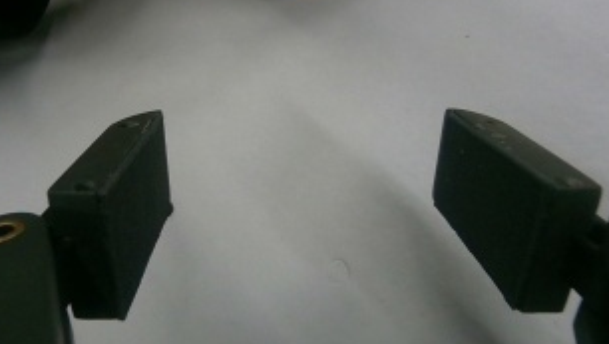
Query: What is the direct line distance between the surface at <428, 261> and the surface at <578, 152> (cm)?
Result: around 5.1cm
Query: Tell me if the surface at <426, 156> is beyond 30cm from the camera. Return a boolean.
Result: false
Query: distance from camera to the surface at <237, 100> (cm)?
Result: around 15.8cm
Query: How far does the surface at <486, 305> lie from the point of view of this shot (cm)?
Result: around 11.4cm
Query: How far from the camera would you say the surface at <317, 64> is (cm)?
Result: around 15.6cm
Query: the depth at the surface at <578, 152> (cm)?
Result: around 12.4cm
Query: ok so the surface at <532, 173> and the surface at <428, 261>, which one is further away from the camera in this shot
Result: the surface at <428, 261>
